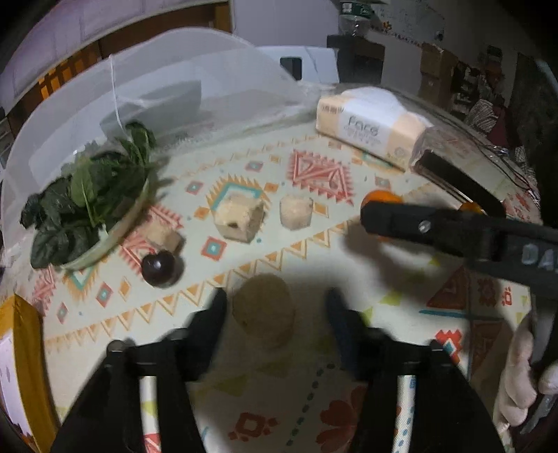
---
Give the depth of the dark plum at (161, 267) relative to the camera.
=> 13.4 centimetres
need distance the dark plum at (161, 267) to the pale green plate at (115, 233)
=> 8.1 centimetres
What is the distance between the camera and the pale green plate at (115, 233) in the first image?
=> 16.1 centimetres
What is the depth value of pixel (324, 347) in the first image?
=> 11.7 centimetres
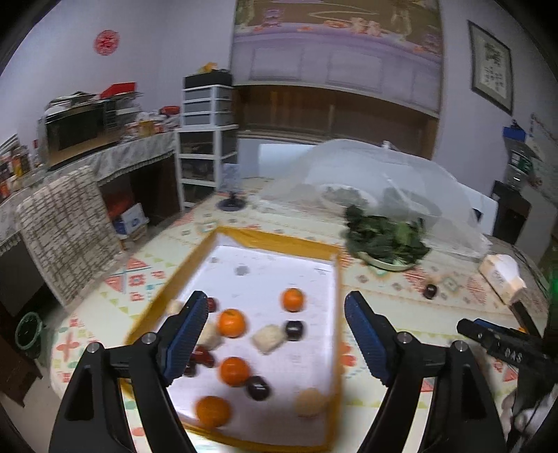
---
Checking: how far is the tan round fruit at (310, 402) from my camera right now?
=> 16.0 centimetres
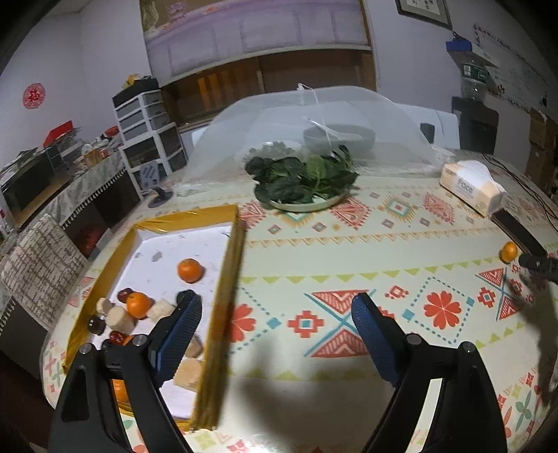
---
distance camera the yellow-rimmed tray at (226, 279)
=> 24.1 centimetres
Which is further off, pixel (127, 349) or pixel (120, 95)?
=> pixel (120, 95)
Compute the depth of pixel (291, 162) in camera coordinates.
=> 37.1 centimetres
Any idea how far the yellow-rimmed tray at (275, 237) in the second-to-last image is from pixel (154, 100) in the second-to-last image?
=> 201.8 centimetres
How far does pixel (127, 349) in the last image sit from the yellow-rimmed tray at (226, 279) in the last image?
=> 18.0 centimetres
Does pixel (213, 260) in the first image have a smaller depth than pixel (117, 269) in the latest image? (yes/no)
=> yes
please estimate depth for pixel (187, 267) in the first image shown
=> 15.6 centimetres
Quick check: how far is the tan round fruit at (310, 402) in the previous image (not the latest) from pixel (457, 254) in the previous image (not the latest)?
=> 53.8 centimetres
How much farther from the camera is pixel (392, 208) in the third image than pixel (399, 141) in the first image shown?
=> 14.3 centimetres
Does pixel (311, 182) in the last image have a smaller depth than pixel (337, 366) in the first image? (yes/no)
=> no
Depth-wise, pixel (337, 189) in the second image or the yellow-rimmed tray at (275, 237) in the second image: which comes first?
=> the yellow-rimmed tray at (275, 237) in the second image
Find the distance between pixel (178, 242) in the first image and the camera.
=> 16.0 centimetres
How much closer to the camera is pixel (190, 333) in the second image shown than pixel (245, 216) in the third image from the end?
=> 6.4 centimetres
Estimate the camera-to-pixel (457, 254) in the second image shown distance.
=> 42.6 centimetres
